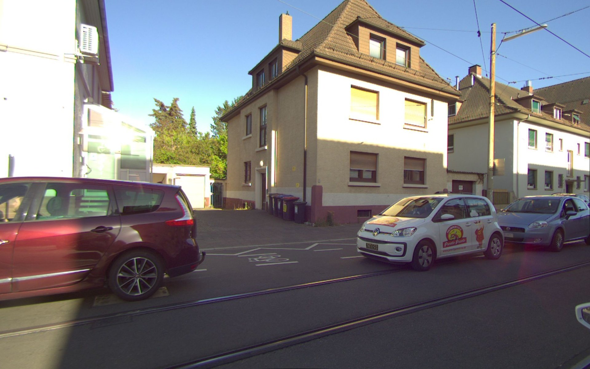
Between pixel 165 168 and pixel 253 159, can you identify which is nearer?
pixel 253 159

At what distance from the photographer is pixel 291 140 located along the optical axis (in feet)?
48.7

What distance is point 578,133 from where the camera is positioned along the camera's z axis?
27.1 meters

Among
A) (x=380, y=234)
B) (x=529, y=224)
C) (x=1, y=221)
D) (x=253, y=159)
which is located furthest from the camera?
(x=253, y=159)

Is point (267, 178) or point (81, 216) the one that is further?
point (267, 178)

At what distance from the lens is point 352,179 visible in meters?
13.9

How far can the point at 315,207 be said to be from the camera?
13.0m

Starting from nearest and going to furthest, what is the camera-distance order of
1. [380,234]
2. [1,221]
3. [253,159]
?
[1,221], [380,234], [253,159]

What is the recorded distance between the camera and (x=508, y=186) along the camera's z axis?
21.4 metres

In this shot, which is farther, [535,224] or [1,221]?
[535,224]

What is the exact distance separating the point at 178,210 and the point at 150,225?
1.58 feet

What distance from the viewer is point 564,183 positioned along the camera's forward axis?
26.4m

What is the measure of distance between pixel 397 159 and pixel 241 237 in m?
9.69

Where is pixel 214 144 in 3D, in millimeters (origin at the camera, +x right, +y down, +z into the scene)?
(-11204, -5443, 40834)

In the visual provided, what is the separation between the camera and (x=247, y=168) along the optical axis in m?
19.5

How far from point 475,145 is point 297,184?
16.8 m

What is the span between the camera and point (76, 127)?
10097 millimetres

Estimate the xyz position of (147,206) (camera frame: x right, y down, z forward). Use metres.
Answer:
(-2.10, 0.26, 4.24)

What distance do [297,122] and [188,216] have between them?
1045 centimetres

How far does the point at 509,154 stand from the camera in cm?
2124

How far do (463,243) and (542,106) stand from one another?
28380mm

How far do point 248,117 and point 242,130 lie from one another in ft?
3.32

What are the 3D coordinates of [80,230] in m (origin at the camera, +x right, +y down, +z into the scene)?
(-2.66, 0.51, 3.71)
